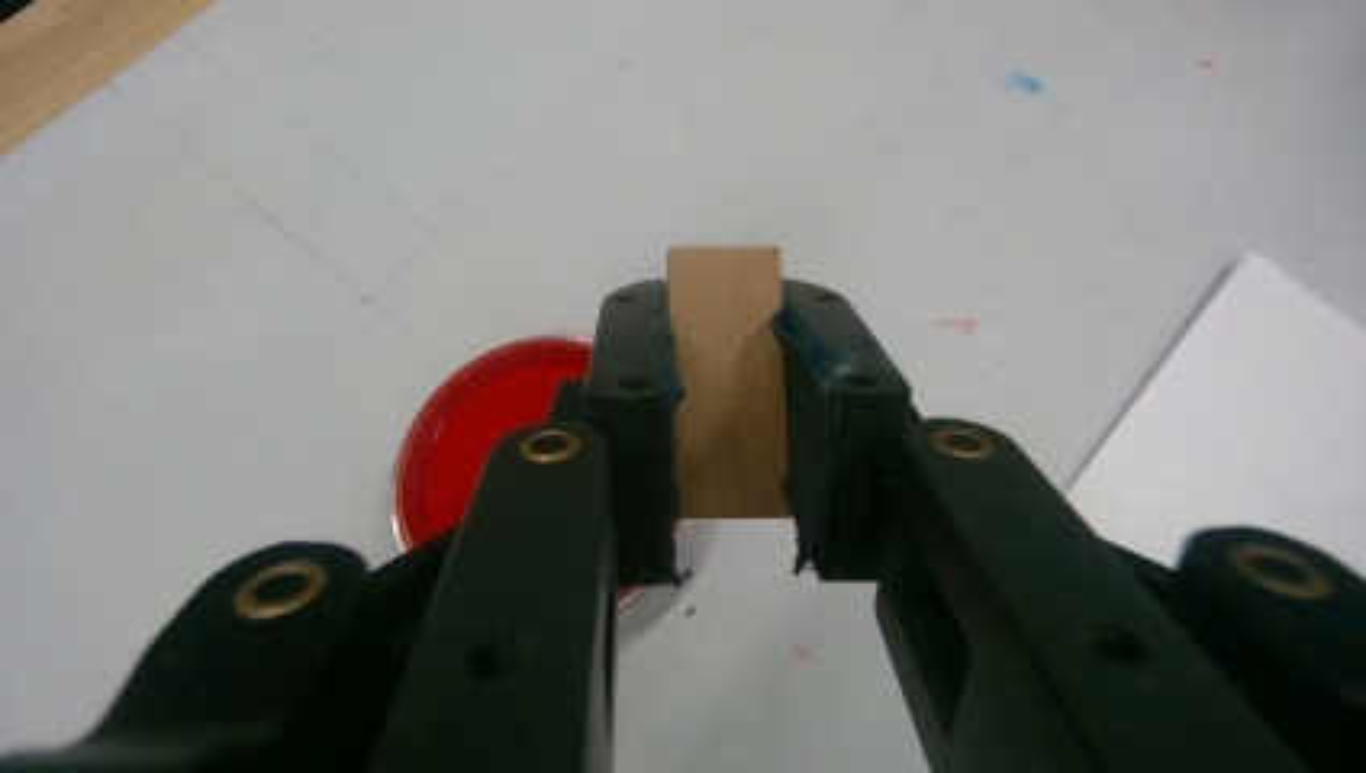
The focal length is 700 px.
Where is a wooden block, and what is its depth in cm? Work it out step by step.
Pixel: (723, 278)
Opposite edges: (724, 248), (731, 515)
Span in pixels = √((731 - 724)² + (515 - 248)²) = 267 px
Actual span ≈ 3.9 cm
Distance = focal length · actual span / span in pixels = 700 · 3.9 / 267 = 10.2 cm
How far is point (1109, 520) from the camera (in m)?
0.178
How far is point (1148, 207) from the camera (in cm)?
21.1
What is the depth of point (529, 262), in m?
0.218
